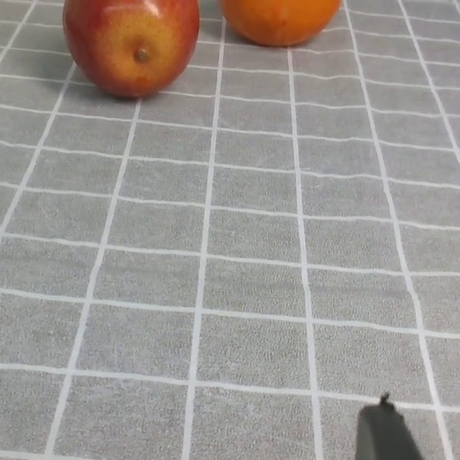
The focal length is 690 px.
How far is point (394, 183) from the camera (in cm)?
38.5
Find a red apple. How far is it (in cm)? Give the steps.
Position in the image: (130, 37)
Edge pixels: (69, 48), (193, 48)
Span in the image = 193 − 69 = 124 px
Physical span ≈ 7.4 cm
Distance = focal length × physical span ÷ span in the image = 690 × 7.4 ÷ 124 = 41.2 cm
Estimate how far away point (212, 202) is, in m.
0.362
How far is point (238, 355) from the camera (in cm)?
28.6
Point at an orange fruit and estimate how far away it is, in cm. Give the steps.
Position in the image: (280, 24)
Edge pixels: (227, 23), (328, 23)
Span in the image = 328 − 227 = 101 px
Physical span ≈ 7.0 cm
Distance = focal length × physical span ÷ span in the image = 690 × 7.0 ÷ 101 = 47.8 cm
